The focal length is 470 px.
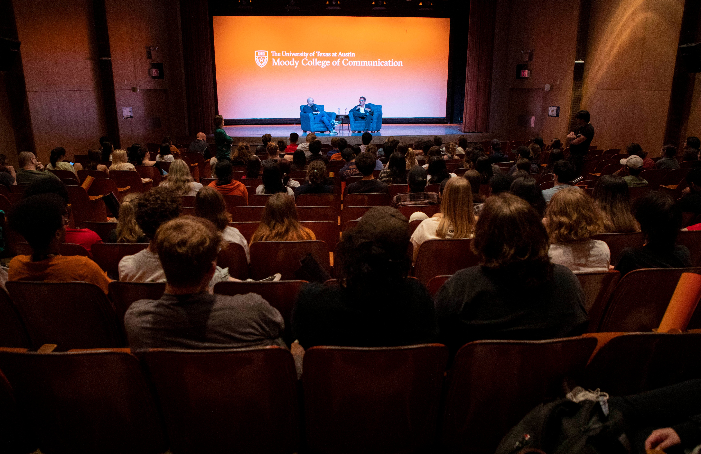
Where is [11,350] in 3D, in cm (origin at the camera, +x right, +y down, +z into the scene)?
(-108, 40, 148)

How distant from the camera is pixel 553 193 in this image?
147 inches

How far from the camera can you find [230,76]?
14174mm

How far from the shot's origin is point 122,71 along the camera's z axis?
1079cm

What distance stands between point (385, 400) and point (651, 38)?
10.4m

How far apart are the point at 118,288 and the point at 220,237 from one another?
67cm

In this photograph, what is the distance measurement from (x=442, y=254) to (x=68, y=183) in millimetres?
4871

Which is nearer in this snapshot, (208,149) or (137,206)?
(137,206)

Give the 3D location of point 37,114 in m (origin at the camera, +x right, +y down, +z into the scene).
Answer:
(-5.71, -2.05, 8.47)

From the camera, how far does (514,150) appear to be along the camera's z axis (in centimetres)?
899

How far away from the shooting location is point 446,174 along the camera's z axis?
5.39 m

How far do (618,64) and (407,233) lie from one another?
10.6m

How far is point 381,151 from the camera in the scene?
31.1 feet

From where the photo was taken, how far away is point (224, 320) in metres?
1.62

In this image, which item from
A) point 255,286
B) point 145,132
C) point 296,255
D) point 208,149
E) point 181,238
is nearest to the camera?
point 181,238

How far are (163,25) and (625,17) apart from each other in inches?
444

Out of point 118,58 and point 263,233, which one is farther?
point 118,58

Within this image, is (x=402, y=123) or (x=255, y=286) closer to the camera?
(x=255, y=286)

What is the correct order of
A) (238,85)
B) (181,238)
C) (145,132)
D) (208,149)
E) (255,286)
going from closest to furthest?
1. (181,238)
2. (255,286)
3. (208,149)
4. (145,132)
5. (238,85)

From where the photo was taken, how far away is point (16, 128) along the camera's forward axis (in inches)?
329

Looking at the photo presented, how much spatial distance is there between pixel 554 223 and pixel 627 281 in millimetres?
460

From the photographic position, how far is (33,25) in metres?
8.41

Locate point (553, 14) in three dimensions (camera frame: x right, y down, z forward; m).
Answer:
(5.10, -5.35, 11.95)
